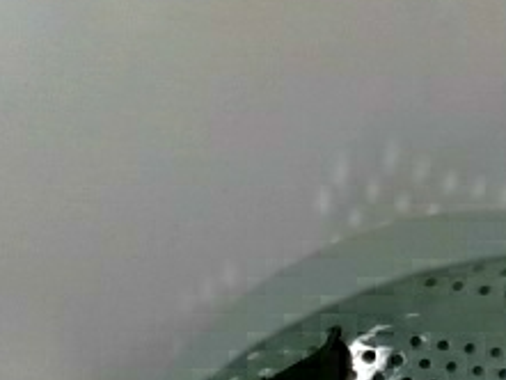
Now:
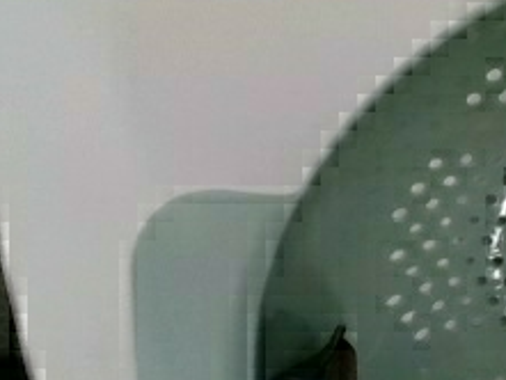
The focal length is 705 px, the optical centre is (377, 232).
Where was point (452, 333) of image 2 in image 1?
out of view
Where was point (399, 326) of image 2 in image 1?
out of view
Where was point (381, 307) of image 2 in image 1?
out of view
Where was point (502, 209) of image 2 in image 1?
out of view
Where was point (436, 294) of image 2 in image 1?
out of view
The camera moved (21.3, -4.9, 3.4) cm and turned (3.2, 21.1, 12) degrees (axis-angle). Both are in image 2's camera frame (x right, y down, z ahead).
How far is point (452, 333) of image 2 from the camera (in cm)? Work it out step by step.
Same point in image 1: out of view, so can't triangulate
Depth by eye ≈ 18.9 cm
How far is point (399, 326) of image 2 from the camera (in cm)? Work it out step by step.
Same point in image 1: out of view, so can't triangulate
Depth by eye ≈ 18.7 cm
